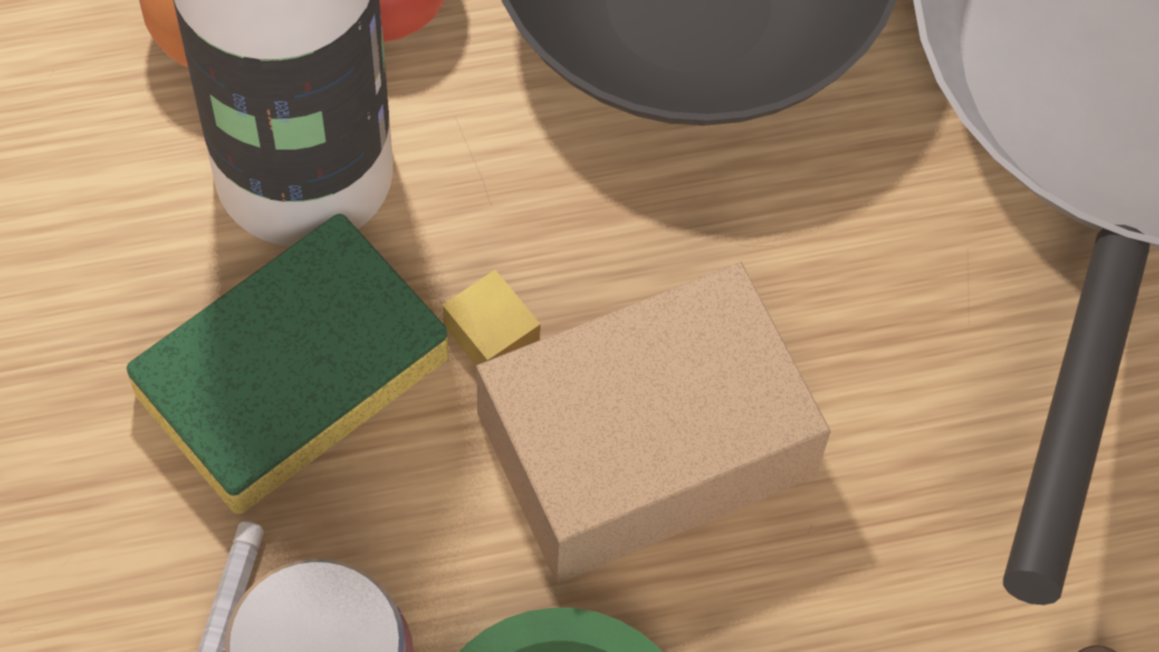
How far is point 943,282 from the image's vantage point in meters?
1.020

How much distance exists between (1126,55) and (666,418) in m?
0.287

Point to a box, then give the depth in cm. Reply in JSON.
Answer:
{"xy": [650, 421], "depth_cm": 93.6}

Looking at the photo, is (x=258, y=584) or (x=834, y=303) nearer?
(x=258, y=584)

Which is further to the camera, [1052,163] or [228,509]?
[1052,163]

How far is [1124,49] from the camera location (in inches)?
41.99

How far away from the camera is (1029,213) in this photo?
1.035 meters

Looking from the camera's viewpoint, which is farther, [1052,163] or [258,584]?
[1052,163]

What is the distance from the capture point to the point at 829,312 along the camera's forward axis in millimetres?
1013

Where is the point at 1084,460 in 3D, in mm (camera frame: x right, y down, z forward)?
(190, 51, 919)

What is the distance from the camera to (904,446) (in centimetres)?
98.8

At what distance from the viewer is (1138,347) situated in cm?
101.0

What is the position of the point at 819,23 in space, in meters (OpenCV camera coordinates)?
(0.104, -0.131, 1.057)

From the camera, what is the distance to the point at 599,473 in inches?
36.49

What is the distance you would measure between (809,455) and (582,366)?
0.096 m

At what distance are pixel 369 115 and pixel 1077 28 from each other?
0.325 m

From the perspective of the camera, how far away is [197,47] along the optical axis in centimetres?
89.7

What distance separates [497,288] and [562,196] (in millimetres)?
63
